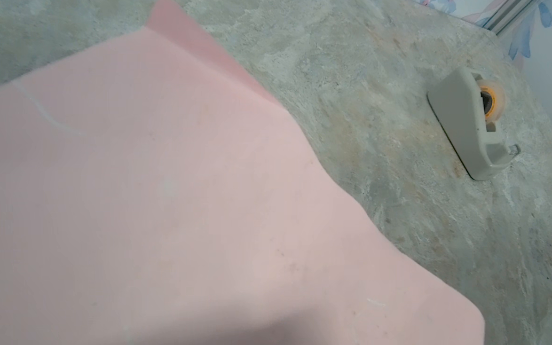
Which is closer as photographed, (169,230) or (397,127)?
(169,230)

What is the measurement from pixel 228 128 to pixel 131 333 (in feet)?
0.242

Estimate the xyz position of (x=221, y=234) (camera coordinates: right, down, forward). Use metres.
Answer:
(-0.019, 0.021, 0.117)

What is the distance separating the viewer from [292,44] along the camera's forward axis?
0.313 meters

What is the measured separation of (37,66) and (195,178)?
0.480 feet

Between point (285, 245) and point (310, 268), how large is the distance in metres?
0.013

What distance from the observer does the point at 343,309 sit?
11.6 cm

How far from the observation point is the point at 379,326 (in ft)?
0.382

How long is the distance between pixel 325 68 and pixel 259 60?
72 mm

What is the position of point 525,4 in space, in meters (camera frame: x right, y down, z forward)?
(0.512, -0.321, 0.598)

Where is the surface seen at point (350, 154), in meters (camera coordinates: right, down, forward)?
(0.066, -0.014, 0.272)

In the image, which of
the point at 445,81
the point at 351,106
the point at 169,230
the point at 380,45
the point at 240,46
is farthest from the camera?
the point at 380,45

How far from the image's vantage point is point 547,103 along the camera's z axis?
0.582 metres

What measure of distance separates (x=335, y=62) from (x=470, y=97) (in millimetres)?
154

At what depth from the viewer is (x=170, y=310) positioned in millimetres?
105

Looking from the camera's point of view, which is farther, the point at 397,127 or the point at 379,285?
the point at 397,127

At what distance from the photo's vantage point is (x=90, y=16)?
0.237 m

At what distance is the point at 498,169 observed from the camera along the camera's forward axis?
1.074 feet

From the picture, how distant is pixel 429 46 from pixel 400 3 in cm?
8.0

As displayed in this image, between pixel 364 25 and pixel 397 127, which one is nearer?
pixel 397 127

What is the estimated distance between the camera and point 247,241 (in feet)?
0.388

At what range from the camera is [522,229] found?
0.326 metres

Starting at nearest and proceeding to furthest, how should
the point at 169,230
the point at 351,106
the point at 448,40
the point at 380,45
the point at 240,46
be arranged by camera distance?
1. the point at 169,230
2. the point at 240,46
3. the point at 351,106
4. the point at 380,45
5. the point at 448,40
